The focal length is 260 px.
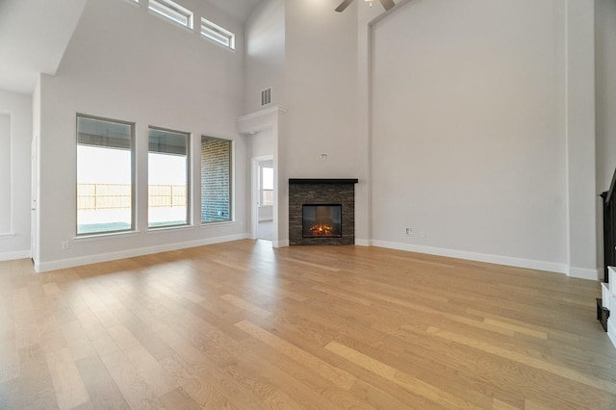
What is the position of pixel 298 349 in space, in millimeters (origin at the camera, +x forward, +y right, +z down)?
(1987, -69, 1100)

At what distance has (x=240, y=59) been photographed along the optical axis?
6922 millimetres

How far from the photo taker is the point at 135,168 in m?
5.18

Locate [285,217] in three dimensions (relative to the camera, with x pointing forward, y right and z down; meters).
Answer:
(6.11, -0.53, 0.28)

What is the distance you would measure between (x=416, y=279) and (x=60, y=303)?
4302 millimetres

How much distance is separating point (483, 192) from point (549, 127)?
49.9 inches

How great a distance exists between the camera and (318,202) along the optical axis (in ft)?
20.2

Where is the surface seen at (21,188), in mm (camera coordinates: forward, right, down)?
(4852, -5309, -312)

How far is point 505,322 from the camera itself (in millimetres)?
2395

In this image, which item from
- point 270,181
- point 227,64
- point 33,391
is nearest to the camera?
point 33,391

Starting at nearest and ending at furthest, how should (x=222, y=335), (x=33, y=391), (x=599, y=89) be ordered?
(x=33, y=391) → (x=222, y=335) → (x=599, y=89)

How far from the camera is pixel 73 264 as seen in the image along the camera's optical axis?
4367 mm

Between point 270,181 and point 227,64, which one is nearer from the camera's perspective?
point 227,64

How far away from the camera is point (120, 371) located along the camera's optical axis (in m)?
1.75

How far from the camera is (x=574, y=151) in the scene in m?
3.65

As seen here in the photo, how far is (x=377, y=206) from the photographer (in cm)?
588

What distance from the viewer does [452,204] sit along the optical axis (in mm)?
4848

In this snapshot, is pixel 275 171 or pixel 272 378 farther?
pixel 275 171

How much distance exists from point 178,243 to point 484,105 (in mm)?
6515

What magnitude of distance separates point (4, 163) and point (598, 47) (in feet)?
31.7

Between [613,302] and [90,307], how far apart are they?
4.80 m

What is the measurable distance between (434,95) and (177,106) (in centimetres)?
528

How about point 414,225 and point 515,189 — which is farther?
point 414,225
